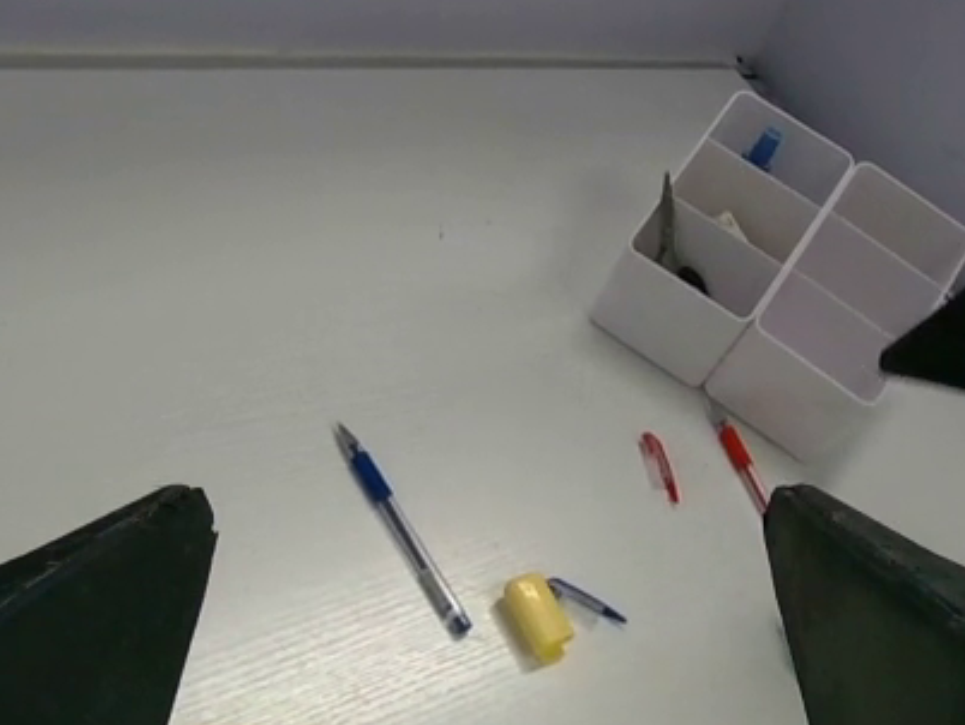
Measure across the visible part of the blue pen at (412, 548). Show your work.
Physical size ~ 13.6 cm
Endpoints: (337, 423), (464, 635)
Size in the image = sqrt((464 - 337)**2 + (635 - 423)**2) = 247 px
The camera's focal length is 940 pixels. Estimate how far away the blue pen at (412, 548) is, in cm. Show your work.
Distance from the camera = focal length * physical size / size in the image = 940 * 13.6 / 247 = 51.8 cm
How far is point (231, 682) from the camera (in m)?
0.415
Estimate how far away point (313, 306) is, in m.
0.570
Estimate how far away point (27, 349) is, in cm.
48.2
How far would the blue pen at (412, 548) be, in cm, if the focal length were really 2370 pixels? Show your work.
Distance from the camera = focal length * physical size / size in the image = 2370 * 13.6 / 247 = 130.5 cm
